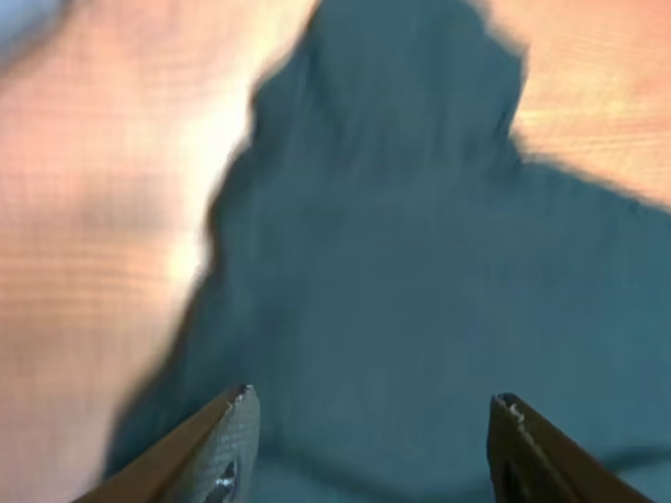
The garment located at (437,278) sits 7 in from the gripper's fingertips.
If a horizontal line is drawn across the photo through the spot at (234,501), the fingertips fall above it.
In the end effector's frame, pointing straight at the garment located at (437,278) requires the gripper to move down.
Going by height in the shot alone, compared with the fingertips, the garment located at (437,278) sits higher.
